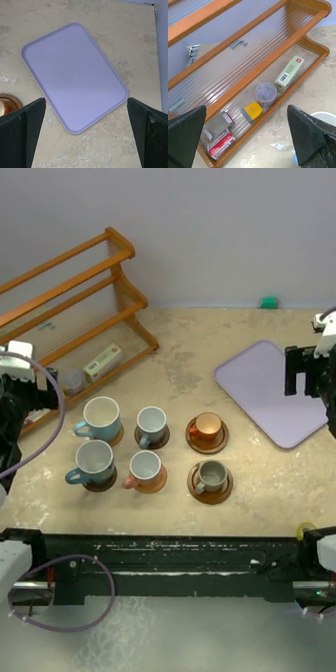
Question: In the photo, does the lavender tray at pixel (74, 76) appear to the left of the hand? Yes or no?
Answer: yes

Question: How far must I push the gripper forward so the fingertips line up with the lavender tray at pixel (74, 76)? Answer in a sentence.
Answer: The forward distance from the fingertips along the approach axis to the lavender tray at pixel (74, 76) is 20.4 centimeters.

